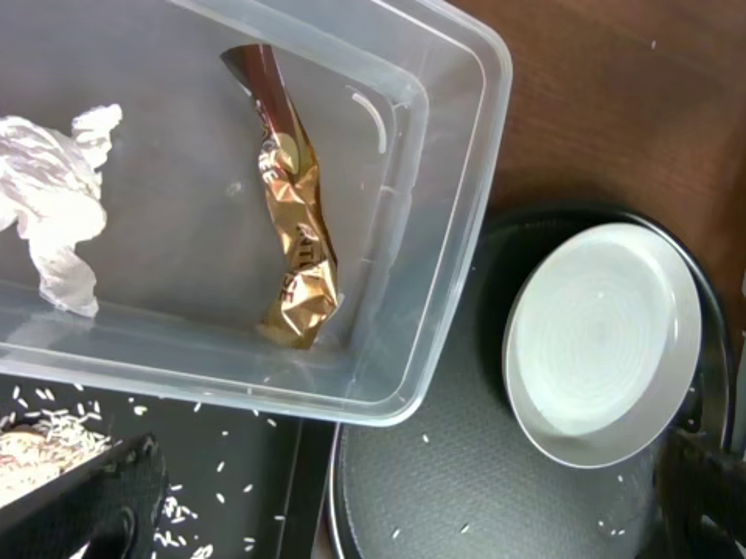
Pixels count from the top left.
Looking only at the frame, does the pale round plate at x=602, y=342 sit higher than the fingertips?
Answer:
yes
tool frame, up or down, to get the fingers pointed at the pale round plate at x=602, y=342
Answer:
down
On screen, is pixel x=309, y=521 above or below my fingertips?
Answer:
below
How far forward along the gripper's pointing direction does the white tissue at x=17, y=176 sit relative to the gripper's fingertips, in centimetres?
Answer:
13.7cm
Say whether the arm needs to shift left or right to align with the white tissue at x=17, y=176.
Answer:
left
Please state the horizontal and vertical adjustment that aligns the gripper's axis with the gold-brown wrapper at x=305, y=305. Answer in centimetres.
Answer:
left 5.9cm / down 6.2cm
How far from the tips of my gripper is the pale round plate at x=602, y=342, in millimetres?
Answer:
339mm
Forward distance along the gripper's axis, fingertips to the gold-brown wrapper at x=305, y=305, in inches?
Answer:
6.8in
